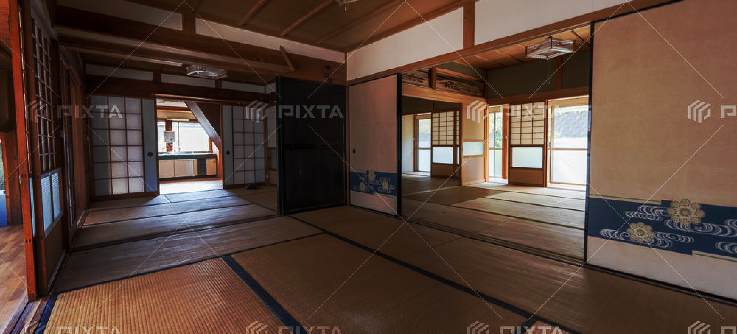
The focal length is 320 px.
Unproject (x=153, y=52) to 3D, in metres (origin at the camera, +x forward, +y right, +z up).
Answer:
(3.32, -2.24, 1.20)

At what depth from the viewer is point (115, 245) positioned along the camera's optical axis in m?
2.93

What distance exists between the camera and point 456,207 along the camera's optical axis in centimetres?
454

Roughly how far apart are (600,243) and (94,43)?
4.69 m

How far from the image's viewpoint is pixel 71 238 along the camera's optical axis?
2986mm

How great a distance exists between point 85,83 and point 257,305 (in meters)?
5.46

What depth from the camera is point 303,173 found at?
14.4 ft

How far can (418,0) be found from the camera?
3.25 meters

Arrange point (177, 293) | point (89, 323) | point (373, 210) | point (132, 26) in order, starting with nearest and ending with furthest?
point (89, 323) < point (177, 293) < point (132, 26) < point (373, 210)

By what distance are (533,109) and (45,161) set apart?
7.45 meters

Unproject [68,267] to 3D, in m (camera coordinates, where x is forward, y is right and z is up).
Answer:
(2.38, -2.25, -0.76)

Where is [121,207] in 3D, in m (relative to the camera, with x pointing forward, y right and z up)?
(4.81, -3.73, -0.61)

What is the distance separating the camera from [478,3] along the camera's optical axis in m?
3.09

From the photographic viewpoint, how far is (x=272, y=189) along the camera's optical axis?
683 centimetres

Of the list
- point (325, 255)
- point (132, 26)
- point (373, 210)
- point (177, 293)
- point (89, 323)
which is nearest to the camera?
point (89, 323)

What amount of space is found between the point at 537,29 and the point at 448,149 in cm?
580

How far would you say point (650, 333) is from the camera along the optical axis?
150cm

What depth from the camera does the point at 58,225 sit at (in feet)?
8.39

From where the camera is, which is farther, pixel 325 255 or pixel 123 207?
pixel 123 207

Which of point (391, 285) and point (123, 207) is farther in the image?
point (123, 207)

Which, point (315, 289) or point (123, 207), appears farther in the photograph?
point (123, 207)

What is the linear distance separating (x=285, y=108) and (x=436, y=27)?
81.5 inches

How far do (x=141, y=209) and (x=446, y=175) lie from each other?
6438 mm
